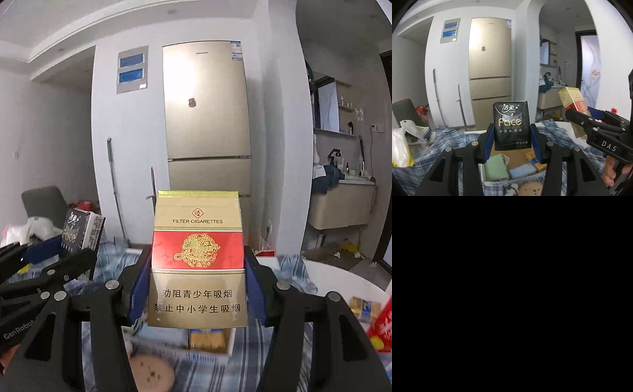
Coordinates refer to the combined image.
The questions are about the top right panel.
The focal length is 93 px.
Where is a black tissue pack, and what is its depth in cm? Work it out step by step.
Pixel: (512, 125)
Endpoints: (494, 126), (529, 124)
Size in the image = sqrt((529 - 494)^2 + (126 - 124)^2) = 35 px
Real size ≈ 4.7 cm
Distance from the camera = focal length * real size / size in the image = 93 * 4.7 / 35 = 12.5 cm
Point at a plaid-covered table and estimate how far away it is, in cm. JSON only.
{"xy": [441, 144], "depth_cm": 28.0}
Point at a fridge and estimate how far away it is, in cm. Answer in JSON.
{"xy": [490, 63], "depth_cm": 100.2}
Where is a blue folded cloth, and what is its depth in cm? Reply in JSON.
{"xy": [522, 168], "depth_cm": 23.0}
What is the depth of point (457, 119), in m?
1.52
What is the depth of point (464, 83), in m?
1.40
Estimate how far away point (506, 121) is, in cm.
11.8
